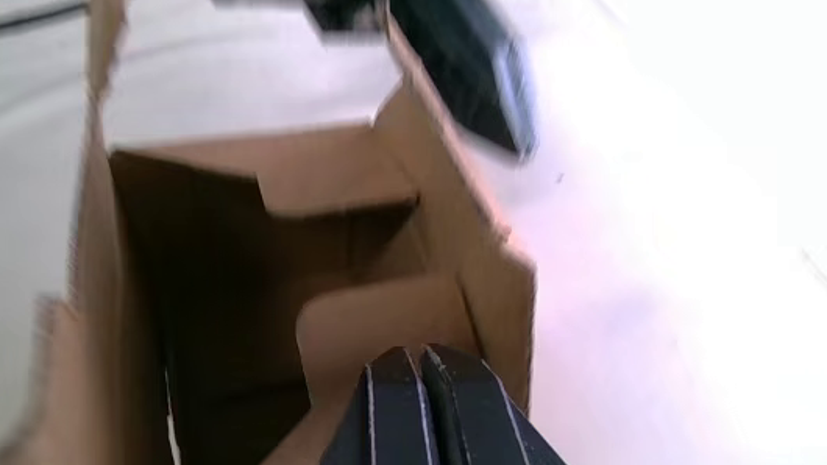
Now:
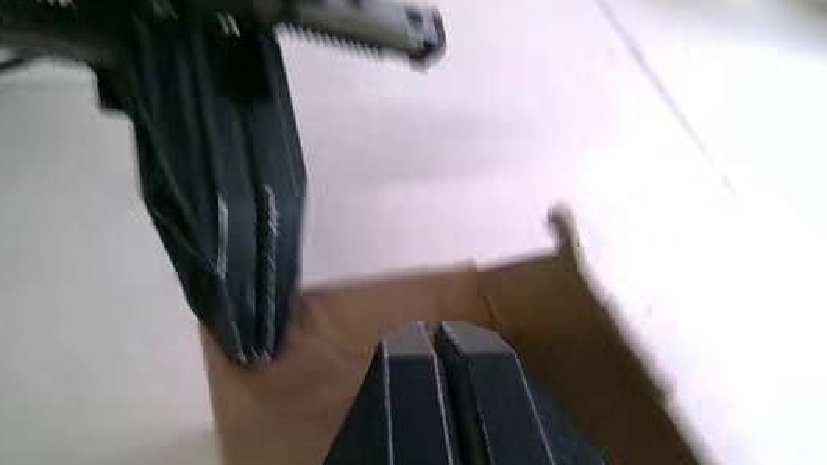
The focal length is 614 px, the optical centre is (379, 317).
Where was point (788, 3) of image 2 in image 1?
out of view
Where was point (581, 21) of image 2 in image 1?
out of view
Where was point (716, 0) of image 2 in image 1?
out of view
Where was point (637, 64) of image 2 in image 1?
out of view
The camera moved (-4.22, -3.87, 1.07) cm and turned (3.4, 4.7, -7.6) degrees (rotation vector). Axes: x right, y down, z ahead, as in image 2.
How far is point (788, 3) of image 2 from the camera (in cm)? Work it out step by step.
In image 1: out of view, so can't triangulate
Depth ~ 36.4 cm
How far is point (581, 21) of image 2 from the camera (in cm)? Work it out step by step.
In image 1: out of view, so can't triangulate
Depth ~ 32.7 cm
